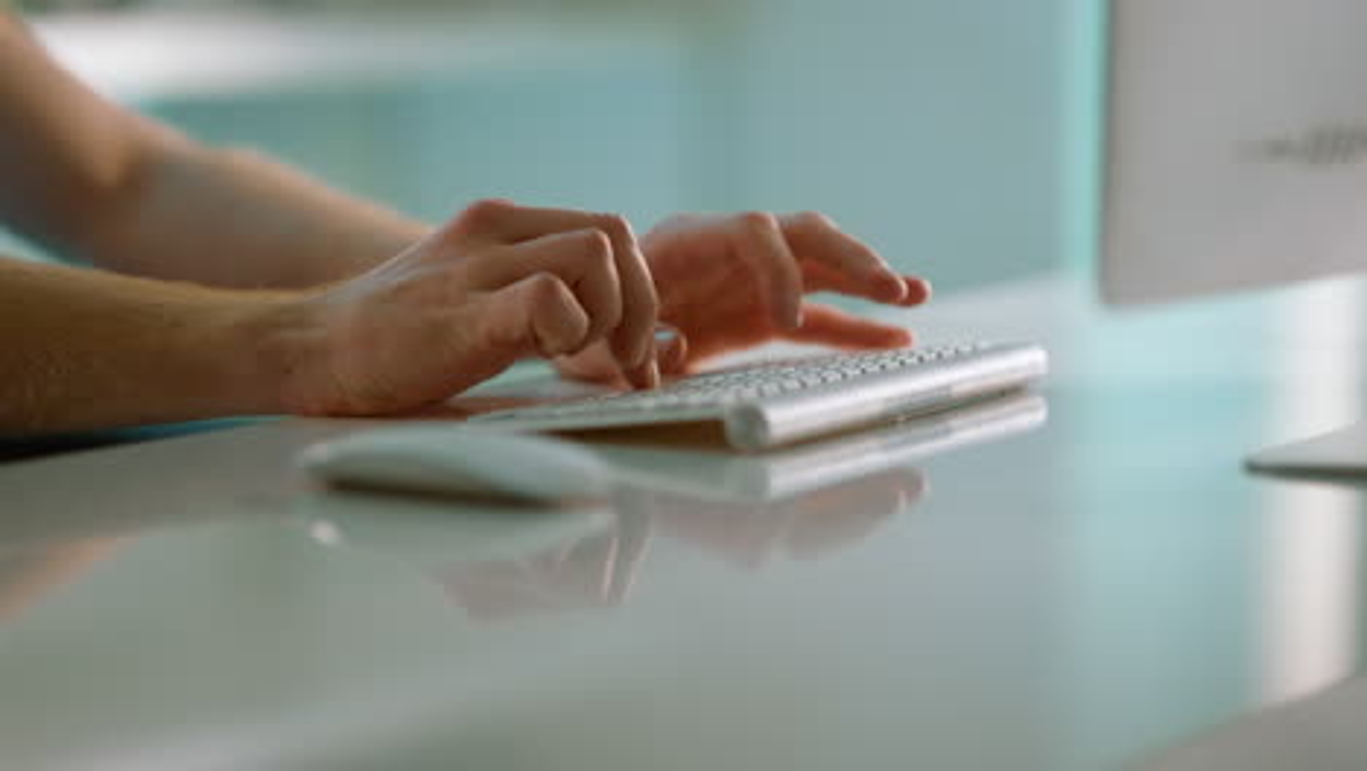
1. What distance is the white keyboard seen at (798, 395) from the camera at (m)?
1.029 m
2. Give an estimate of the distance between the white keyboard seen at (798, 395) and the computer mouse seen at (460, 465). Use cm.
16.3 cm
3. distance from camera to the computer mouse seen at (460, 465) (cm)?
92.8 cm
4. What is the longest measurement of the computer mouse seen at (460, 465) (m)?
0.111 m
